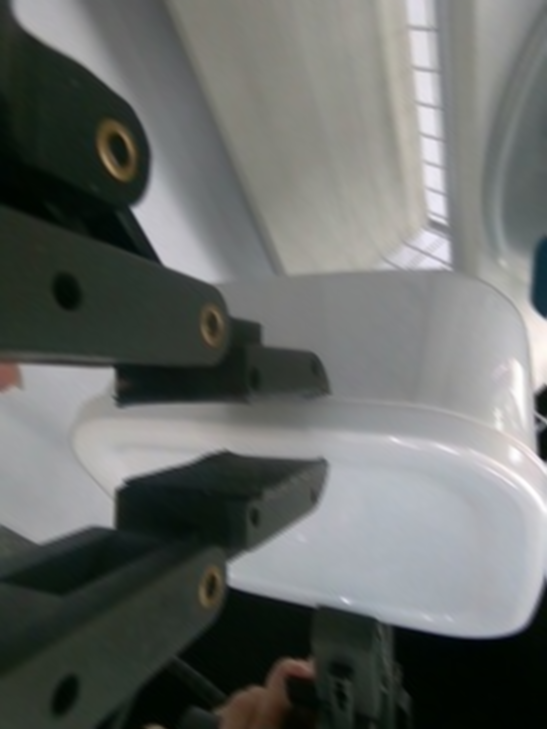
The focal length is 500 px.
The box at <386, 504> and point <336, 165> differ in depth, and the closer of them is the box at <386, 504>.
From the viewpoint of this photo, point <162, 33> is 11.0 in away.
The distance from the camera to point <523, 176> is 6.6 in.
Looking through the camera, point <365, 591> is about 7.1 in away.
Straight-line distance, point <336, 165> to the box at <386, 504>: 11.6 in.
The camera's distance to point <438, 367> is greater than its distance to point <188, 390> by 1.6 in.
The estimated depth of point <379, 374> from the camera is 4.8 in.
